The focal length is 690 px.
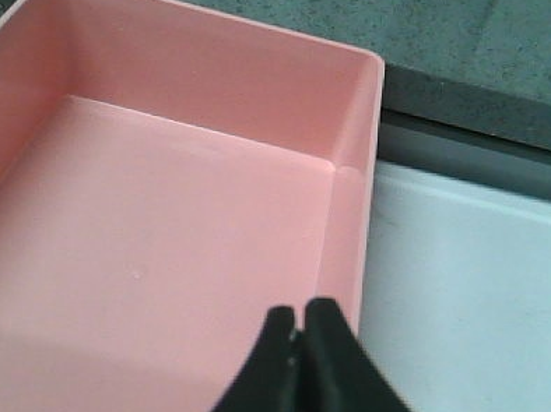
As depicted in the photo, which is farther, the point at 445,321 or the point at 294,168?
the point at 294,168

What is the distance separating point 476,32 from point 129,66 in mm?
275

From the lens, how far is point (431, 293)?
473mm

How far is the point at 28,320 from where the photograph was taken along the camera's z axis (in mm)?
398

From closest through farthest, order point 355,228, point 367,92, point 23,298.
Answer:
1. point 355,228
2. point 23,298
3. point 367,92

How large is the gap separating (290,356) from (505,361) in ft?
1.276

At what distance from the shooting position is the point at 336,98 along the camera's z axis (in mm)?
503

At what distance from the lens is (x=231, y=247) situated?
0.463m

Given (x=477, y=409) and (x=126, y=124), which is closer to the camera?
(x=477, y=409)

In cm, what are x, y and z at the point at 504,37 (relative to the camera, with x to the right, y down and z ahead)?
(18.6, -13.8, 55.0)

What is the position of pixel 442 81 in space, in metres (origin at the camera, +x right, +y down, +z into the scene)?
(0.121, -0.090, 0.492)

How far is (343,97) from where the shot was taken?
0.501m

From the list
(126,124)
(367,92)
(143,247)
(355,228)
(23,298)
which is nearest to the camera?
(355,228)

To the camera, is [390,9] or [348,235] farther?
[390,9]

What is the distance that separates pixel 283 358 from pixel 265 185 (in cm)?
41.9

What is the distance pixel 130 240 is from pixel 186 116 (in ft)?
0.421

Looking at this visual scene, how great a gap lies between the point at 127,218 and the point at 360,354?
38.4 cm

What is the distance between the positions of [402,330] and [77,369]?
0.199 meters

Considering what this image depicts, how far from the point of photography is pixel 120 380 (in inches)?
15.12

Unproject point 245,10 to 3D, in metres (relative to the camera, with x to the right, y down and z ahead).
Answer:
(-0.022, -0.144, 0.501)

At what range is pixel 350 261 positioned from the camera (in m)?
0.363

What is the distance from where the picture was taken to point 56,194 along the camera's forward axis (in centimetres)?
46.5

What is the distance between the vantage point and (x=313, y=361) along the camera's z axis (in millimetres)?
93
